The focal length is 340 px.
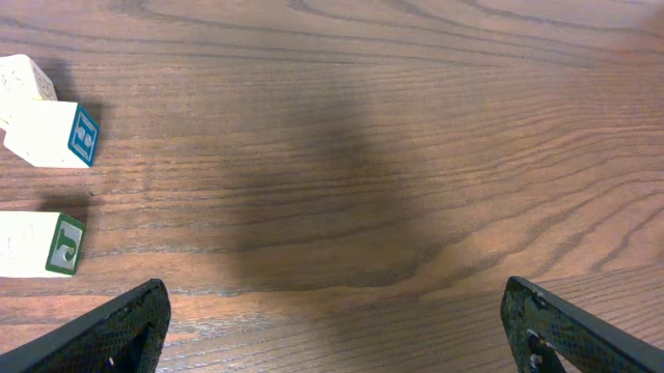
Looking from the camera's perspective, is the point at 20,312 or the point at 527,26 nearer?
the point at 20,312

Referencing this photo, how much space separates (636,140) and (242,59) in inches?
14.41

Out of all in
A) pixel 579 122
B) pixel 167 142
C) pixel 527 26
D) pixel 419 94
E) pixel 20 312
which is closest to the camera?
pixel 20 312

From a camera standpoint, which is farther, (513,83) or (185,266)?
(513,83)

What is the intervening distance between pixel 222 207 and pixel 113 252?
6.7 cm

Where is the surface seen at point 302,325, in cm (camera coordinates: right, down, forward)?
(-1.6, 8.5, 20.3)

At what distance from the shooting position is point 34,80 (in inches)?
7.69

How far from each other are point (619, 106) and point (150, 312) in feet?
1.39

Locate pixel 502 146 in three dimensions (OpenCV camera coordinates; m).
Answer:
(0.146, -0.032, 0.281)

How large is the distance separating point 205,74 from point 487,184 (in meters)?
0.23

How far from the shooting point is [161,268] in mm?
200

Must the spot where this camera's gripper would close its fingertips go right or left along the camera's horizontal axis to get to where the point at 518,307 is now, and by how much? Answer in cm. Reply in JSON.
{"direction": "right", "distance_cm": 5.0}

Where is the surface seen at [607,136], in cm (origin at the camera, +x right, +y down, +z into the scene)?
(25.8, -4.5, 30.9)

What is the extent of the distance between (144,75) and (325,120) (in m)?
0.14

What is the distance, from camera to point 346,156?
9.83 inches

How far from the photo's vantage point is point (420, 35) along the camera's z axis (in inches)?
12.12

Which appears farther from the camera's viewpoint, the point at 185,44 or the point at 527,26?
the point at 527,26

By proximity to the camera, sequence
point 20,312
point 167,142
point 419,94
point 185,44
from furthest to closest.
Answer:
point 419,94 → point 185,44 → point 167,142 → point 20,312

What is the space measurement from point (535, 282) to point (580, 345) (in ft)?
0.68

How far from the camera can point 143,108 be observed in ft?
0.76

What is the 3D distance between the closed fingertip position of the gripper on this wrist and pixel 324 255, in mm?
127

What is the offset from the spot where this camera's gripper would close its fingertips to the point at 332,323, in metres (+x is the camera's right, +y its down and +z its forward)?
(0.002, 0.051, 0.112)

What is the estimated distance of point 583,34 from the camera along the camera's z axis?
0.36 meters

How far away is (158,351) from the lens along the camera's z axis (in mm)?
90

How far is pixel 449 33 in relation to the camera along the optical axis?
0.32 meters

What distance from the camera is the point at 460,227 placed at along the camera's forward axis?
0.25 meters

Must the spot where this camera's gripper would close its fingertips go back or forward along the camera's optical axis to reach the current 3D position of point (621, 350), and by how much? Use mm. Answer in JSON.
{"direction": "back", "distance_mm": 36}
